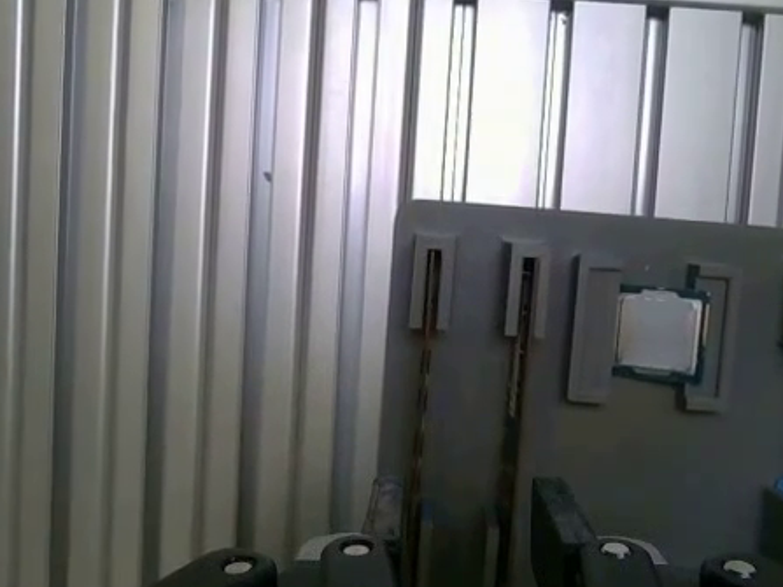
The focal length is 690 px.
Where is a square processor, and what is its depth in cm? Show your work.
Location: (659, 339)
Edge pixels: (657, 381), (664, 290)
Span in pixels = sqrt((664 - 657)^2 + (381 - 290)^2) = 91 px
True span ≈ 3.6 cm
Distance = focal length * true span / span in pixels = 690 * 3.6 / 91 = 27.3 cm
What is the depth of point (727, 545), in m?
0.287
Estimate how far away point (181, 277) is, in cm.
28.9
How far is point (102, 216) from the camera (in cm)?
28.7
